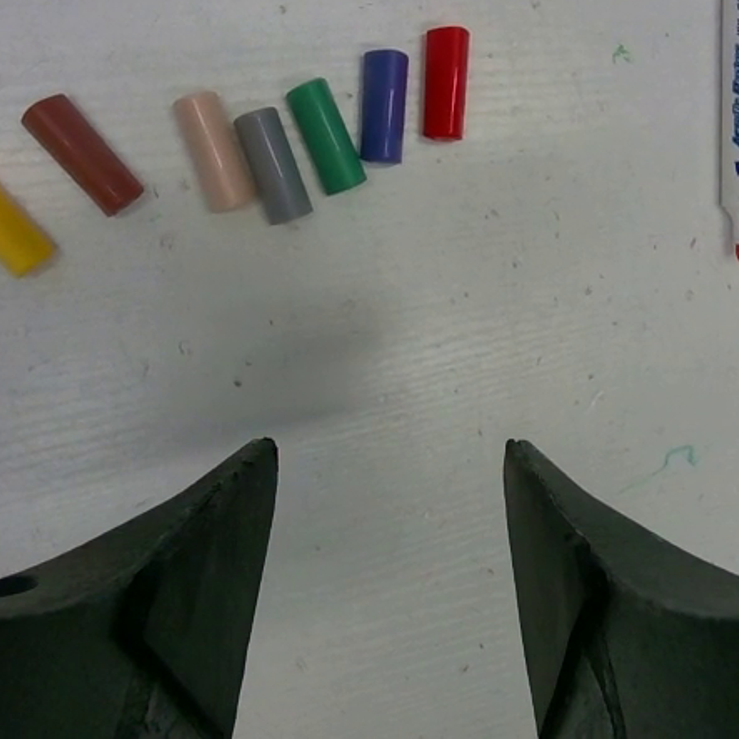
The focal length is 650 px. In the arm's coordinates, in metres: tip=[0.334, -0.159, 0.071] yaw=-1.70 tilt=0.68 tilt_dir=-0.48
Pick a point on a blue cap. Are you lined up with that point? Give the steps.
Blue cap: at (382, 64)
Where the gripper would land if lowered vertically: (355, 383)
Gap right in the image ≈ 0.007 m
Gap up in the image ≈ 0.093 m
Image right, in the arm's axes = (cos(yaw), sin(yaw)) = (cos(-1.70), sin(-1.70)) = (-0.129, -0.992)
Image up, in the arm's axes = (-sin(yaw), cos(yaw)) = (0.992, -0.129)
Move = gap right · image right + gap up · image up = 0.007 · (-0.129, -0.992) + 0.093 · (0.992, -0.129) = (0.091, -0.019) m
New position = tip + move = (0.334, -0.159) + (0.091, -0.019) = (0.425, -0.178) m
Distance to move = √(0.091² + (-0.019)²) = 0.093 m
Lined up (within 0.02 m)? 0.093 ≥ 0.02, so no
